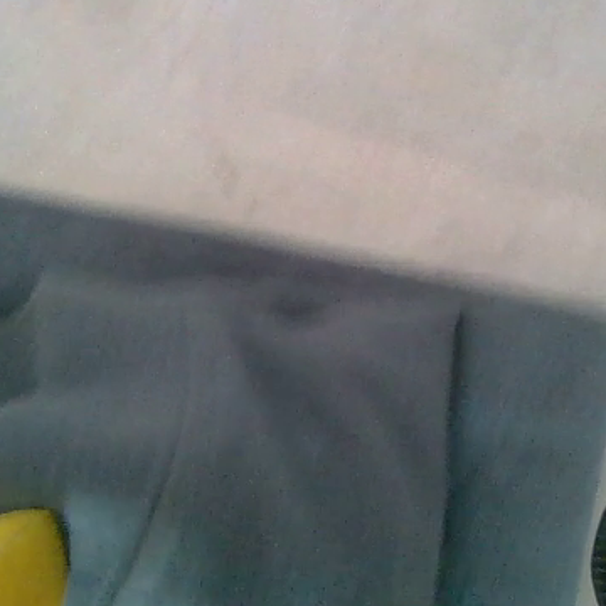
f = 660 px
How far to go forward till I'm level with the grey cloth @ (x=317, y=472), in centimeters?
Looks like 1.6 cm.
